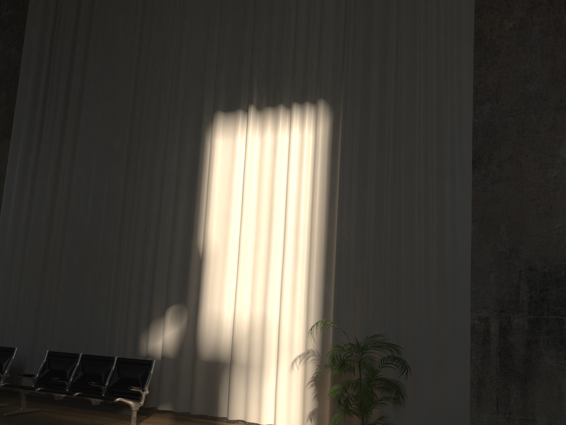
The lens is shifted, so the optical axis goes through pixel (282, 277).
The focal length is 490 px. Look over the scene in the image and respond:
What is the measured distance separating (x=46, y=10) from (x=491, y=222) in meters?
8.49

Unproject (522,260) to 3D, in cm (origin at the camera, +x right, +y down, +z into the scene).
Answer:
(278, -20, 563)

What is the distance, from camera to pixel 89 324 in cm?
758

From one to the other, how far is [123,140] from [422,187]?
476cm

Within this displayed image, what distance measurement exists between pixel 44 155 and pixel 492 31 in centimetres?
715

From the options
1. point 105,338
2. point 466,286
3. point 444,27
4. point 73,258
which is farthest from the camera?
point 73,258

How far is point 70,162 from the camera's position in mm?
8049

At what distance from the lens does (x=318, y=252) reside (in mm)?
6341

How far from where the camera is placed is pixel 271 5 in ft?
23.3

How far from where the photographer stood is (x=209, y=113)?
7.28m

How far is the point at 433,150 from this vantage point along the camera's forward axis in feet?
19.7

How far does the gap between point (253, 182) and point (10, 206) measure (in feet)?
15.2

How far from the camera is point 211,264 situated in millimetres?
6900

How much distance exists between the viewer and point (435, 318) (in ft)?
18.9

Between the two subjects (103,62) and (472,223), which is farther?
(103,62)

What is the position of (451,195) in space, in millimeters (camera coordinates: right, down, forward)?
(2030, -999, 5839)

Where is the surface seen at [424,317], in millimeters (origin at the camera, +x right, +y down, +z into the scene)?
(1687, 473, 5803)

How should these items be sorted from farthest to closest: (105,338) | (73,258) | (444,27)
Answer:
(73,258)
(105,338)
(444,27)

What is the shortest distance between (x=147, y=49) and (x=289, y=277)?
14.8 ft

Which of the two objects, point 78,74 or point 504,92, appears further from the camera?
point 78,74

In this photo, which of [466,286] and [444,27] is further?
[444,27]

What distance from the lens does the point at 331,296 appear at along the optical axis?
6.21 metres

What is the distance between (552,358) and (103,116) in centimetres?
736
